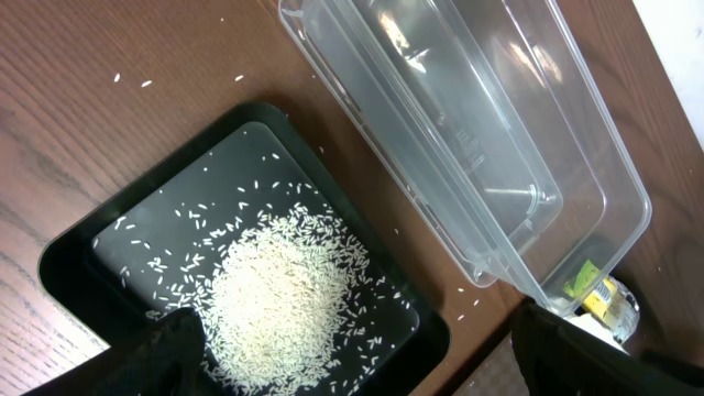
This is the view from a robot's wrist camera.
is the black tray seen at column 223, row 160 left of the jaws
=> yes
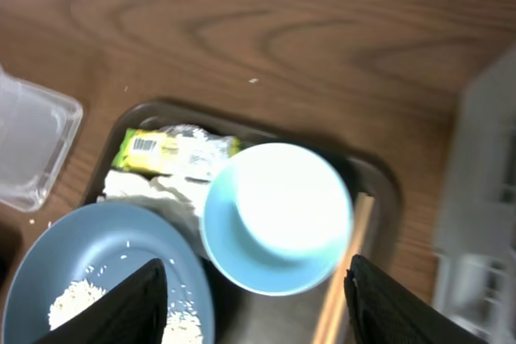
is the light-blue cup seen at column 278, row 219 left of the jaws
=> no
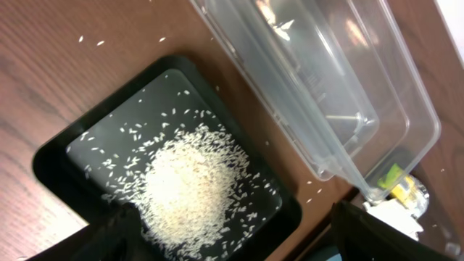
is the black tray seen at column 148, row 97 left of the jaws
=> yes
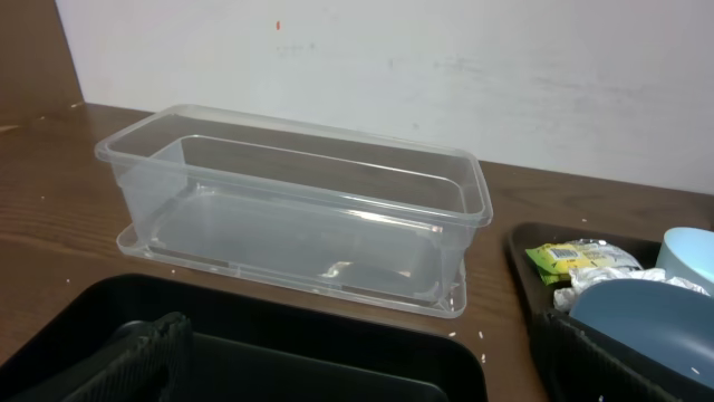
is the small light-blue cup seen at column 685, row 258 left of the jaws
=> no
